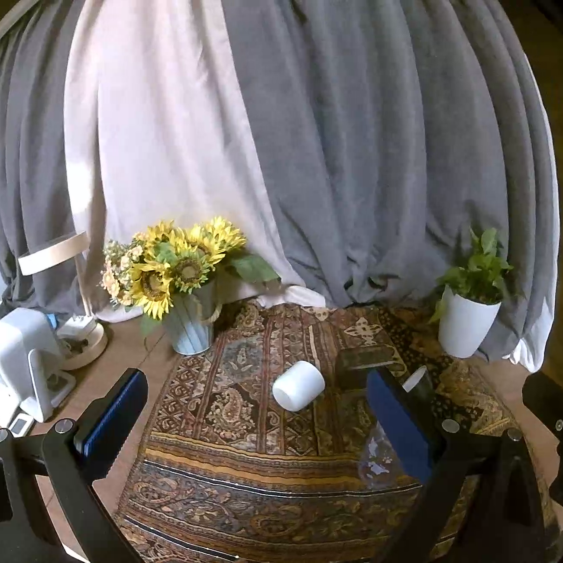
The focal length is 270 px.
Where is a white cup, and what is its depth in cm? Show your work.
Pixel: (302, 382)
Edges: (278, 403), (317, 369)
Size in pixels = sqrt((317 - 278)**2 + (403 - 369)**2) = 52 px
Actual size ~ 8.3 cm
Depth = focal length * actual size / size in pixels = 270 * 8.3 / 52 = 43.1 cm
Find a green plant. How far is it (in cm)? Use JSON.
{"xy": [480, 282], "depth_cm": 40.7}
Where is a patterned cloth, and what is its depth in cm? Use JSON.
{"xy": [232, 474], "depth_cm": 30.8}
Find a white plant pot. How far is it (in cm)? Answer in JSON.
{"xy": [465, 321], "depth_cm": 41.2}
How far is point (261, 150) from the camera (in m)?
0.523
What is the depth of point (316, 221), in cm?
51.2
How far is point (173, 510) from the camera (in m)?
0.249
